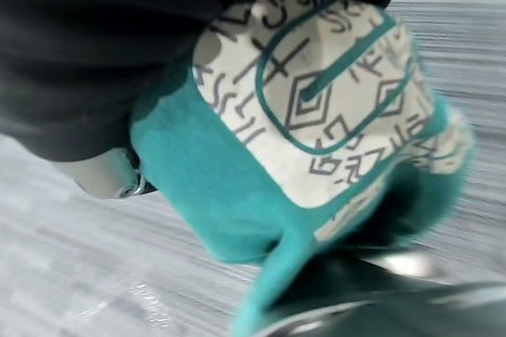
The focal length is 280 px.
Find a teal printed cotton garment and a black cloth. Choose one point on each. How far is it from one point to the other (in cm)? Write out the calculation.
Teal printed cotton garment: at (300, 138), depth: about 6.5 cm
Black cloth: at (73, 18), depth: about 4.9 cm
Gap across the image: about 4.7 cm
Depth gap = 6.5 - 4.9 = 1.6 cm
Total distance = sqrt(gap across the image^2 + depth gap^2) = sqrt(4.7^2 + 1.6^2) = 5.0 cm
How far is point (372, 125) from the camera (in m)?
0.07
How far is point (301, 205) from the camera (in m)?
0.07
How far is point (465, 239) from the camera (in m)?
0.48
